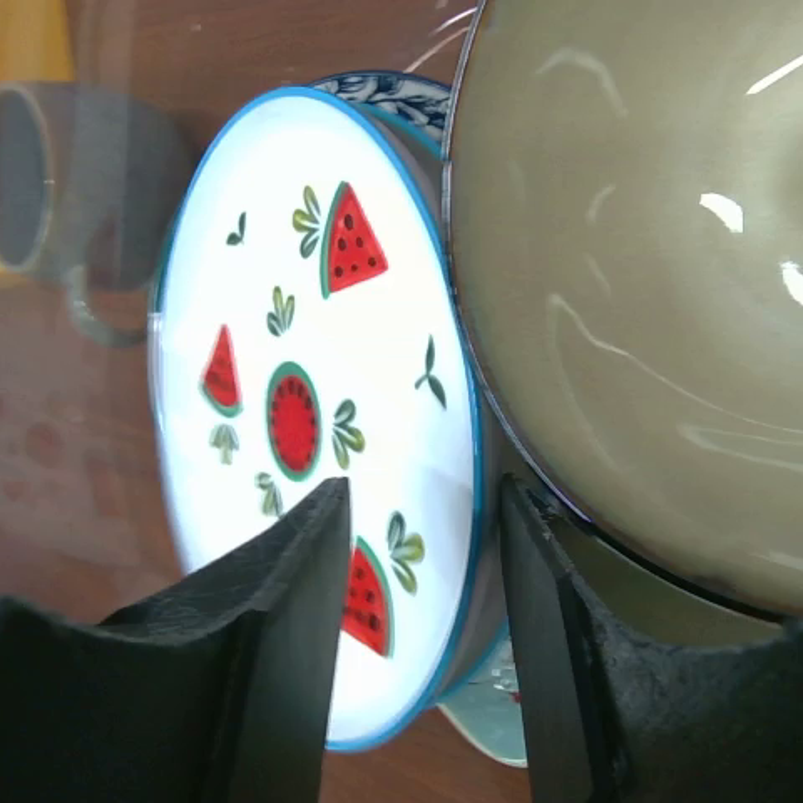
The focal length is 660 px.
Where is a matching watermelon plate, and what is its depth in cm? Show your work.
Location: (308, 360)
Edge pixels: (260, 98), (382, 739)
Span in pixels = √((382 - 260)² + (739 - 98)²) = 653 px
Actual span ≈ 19.8 cm
Depth = focal length · actual span / span in pixels = 660 · 19.8 / 653 = 20.0 cm
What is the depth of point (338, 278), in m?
0.199
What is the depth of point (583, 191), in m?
0.135
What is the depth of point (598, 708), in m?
0.060
